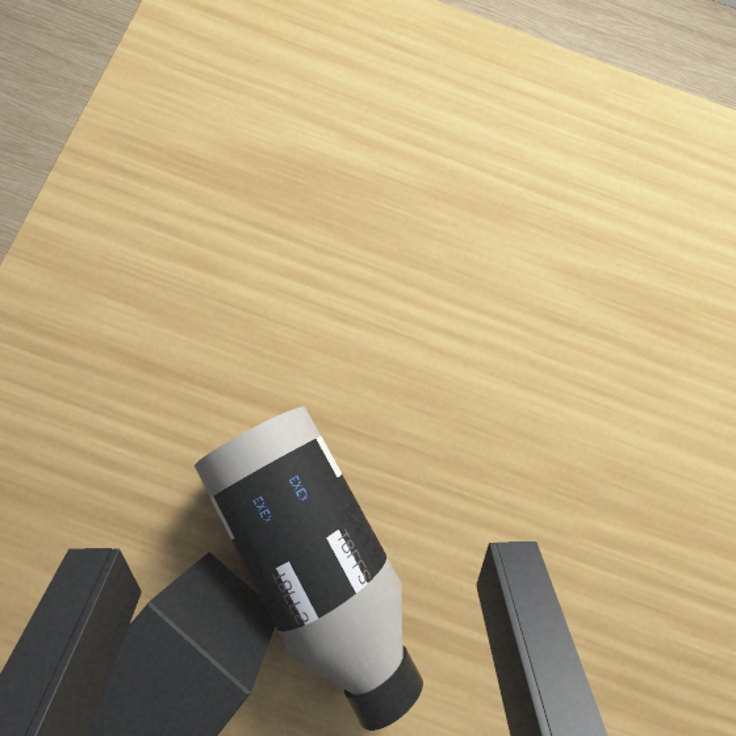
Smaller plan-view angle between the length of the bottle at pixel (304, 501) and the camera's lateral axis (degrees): 60 degrees
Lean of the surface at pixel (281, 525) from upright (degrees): 87 degrees
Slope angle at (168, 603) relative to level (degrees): 90 degrees
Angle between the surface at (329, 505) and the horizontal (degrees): 40 degrees
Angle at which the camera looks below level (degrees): 80 degrees
